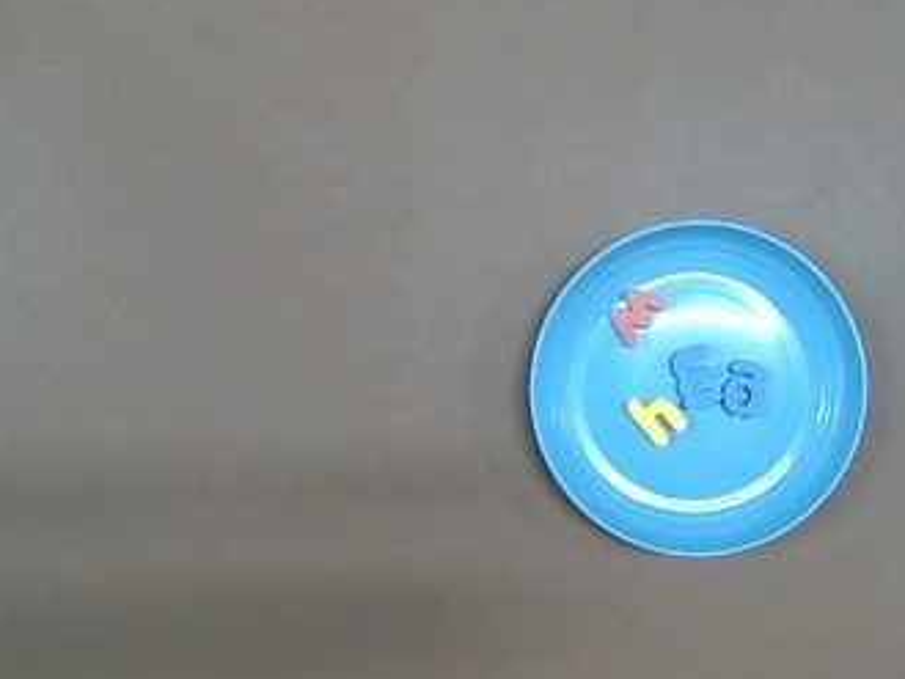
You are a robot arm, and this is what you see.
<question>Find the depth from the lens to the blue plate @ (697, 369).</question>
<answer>0.642 metres</answer>
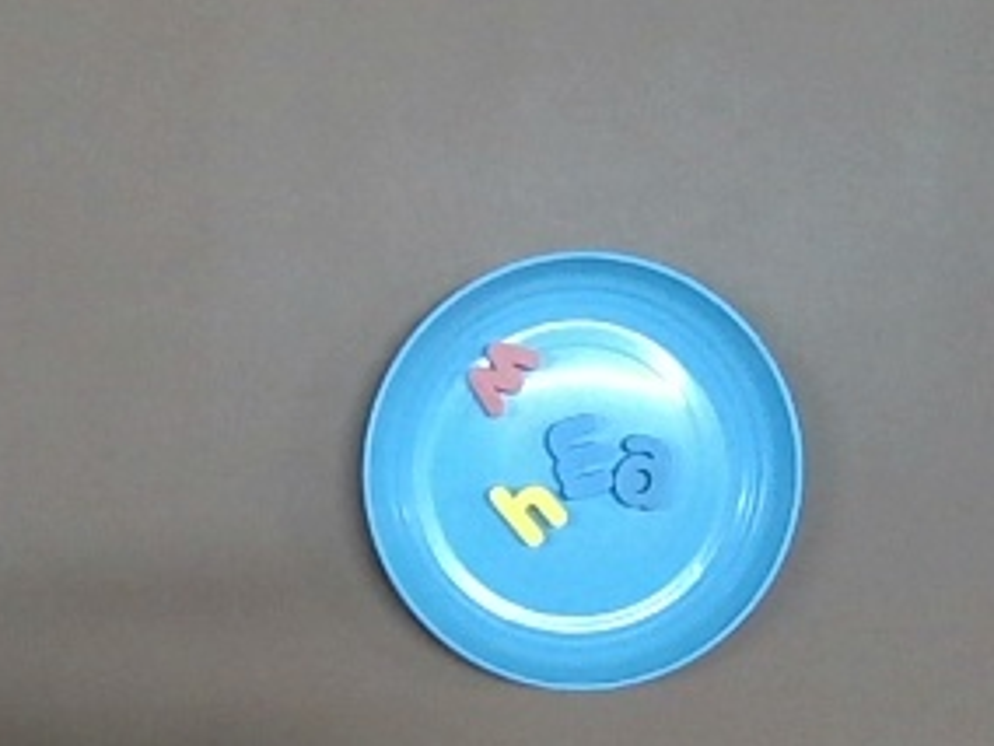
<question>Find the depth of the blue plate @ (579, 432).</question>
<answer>0.627 metres</answer>
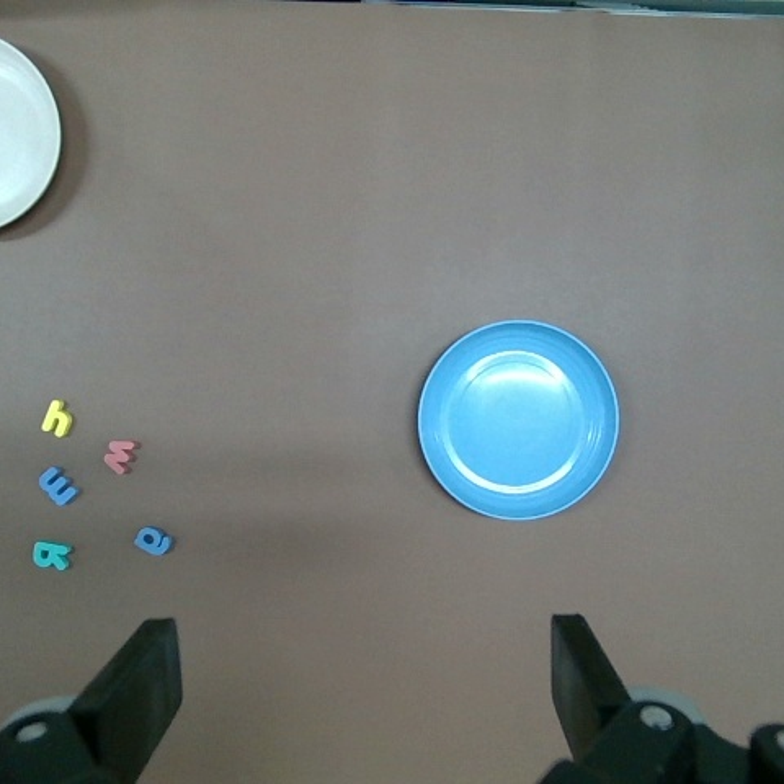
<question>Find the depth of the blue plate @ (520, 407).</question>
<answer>0.641 metres</answer>
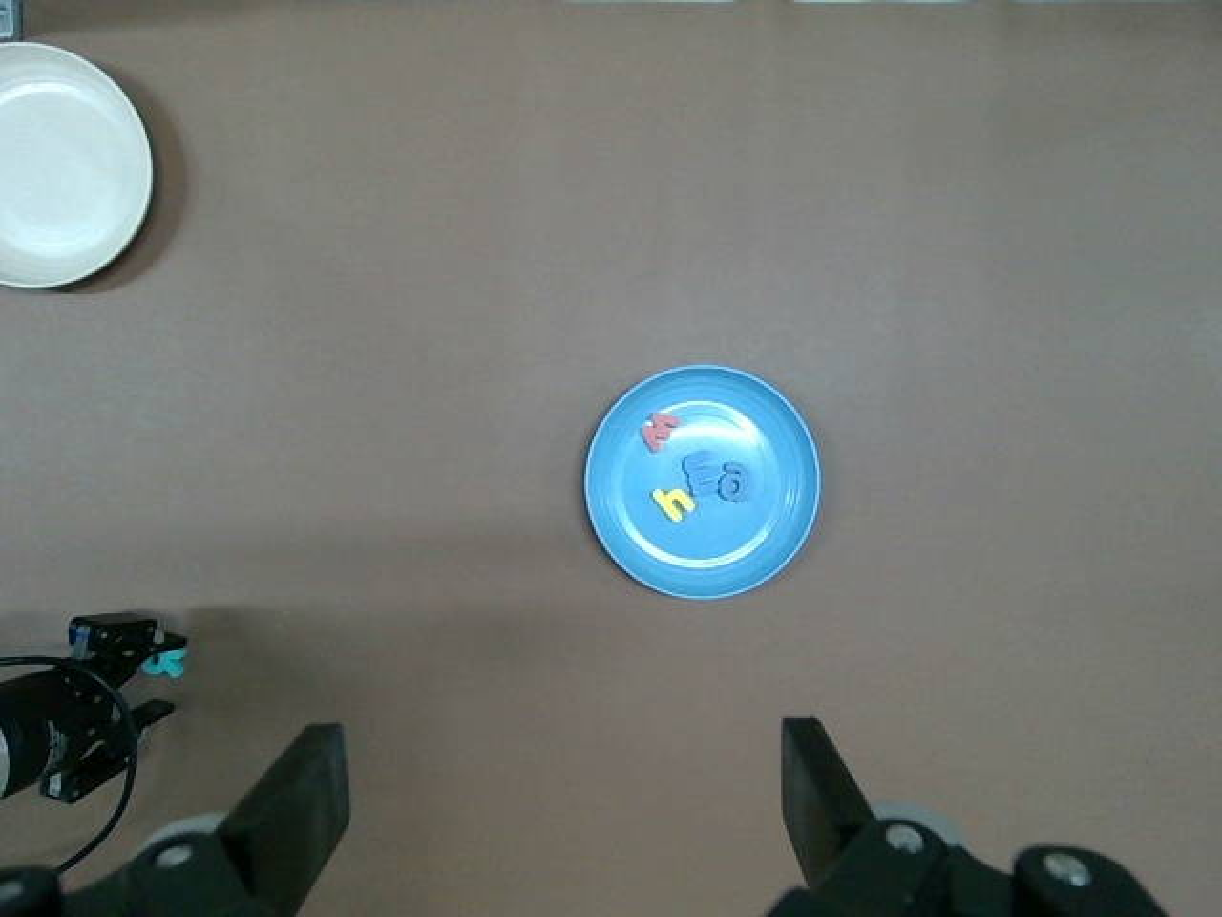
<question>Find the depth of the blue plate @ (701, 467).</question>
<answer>0.640 metres</answer>
